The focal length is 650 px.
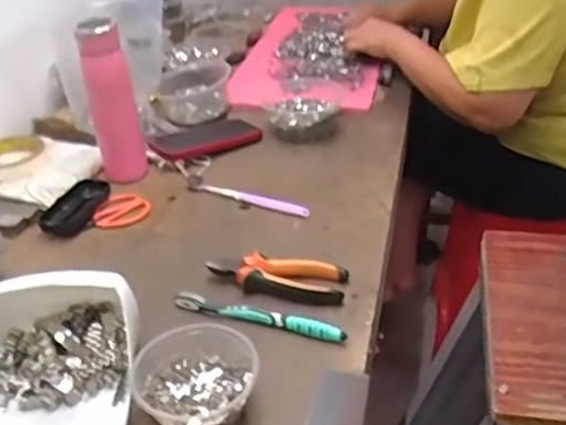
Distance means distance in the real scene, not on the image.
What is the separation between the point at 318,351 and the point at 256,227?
244 mm

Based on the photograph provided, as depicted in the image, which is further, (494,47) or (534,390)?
(494,47)

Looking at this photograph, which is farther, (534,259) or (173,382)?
(534,259)

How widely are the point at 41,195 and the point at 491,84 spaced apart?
69.2cm

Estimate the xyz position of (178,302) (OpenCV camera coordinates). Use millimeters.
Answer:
(-110, 96, 692)

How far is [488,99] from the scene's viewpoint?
3.432ft

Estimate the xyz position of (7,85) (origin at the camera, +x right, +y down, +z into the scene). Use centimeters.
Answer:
(-43.7, -20.0, 103.2)

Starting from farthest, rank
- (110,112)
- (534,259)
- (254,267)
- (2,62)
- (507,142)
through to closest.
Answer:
(507,142)
(2,62)
(110,112)
(534,259)
(254,267)

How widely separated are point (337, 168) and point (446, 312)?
0.708 m

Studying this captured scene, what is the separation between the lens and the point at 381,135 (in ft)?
3.386

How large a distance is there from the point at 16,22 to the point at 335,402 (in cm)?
83.7

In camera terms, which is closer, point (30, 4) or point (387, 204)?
point (387, 204)

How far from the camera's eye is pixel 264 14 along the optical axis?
147.7cm

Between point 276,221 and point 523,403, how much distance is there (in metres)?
0.360

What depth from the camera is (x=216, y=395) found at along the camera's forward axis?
55.7cm

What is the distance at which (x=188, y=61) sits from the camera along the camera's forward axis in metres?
1.168

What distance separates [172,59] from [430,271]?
99.7 centimetres

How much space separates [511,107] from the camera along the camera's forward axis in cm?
108.7

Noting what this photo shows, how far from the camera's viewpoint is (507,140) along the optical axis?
3.887ft

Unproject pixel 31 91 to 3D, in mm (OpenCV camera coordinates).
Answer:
(-418, -201, 1080)

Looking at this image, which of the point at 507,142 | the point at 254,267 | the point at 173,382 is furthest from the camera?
the point at 507,142

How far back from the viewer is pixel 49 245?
2.573ft

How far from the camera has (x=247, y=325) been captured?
66.6 centimetres
